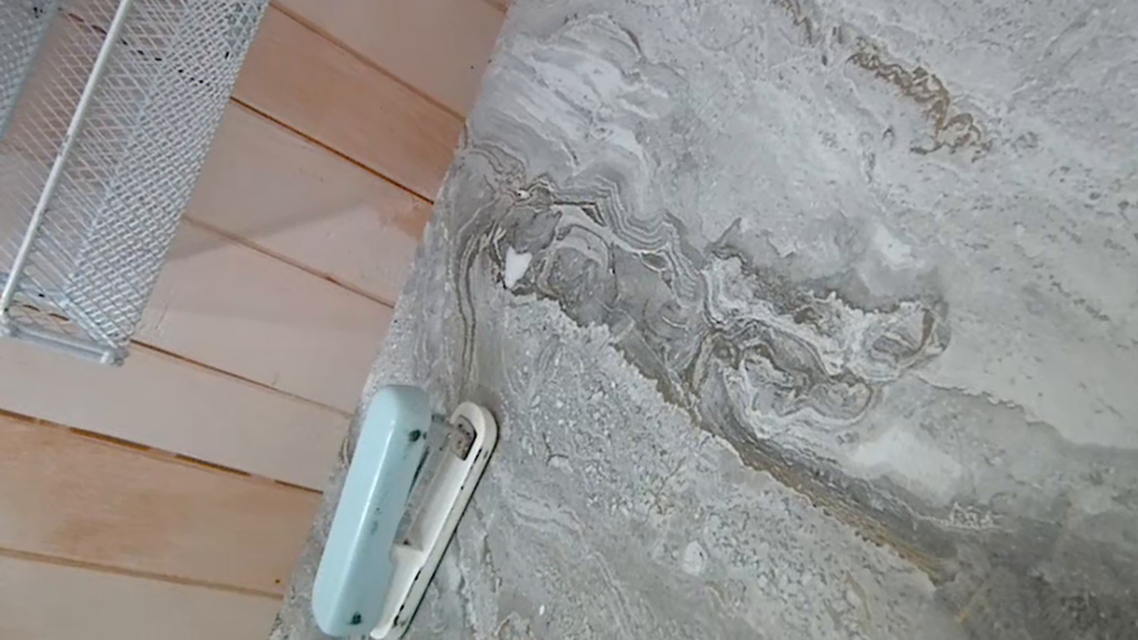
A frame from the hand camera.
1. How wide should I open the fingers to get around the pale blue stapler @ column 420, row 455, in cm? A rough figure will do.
About 5 cm
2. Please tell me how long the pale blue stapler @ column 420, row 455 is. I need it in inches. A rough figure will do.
About 4 in
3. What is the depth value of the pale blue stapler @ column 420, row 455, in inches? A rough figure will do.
About 15 in
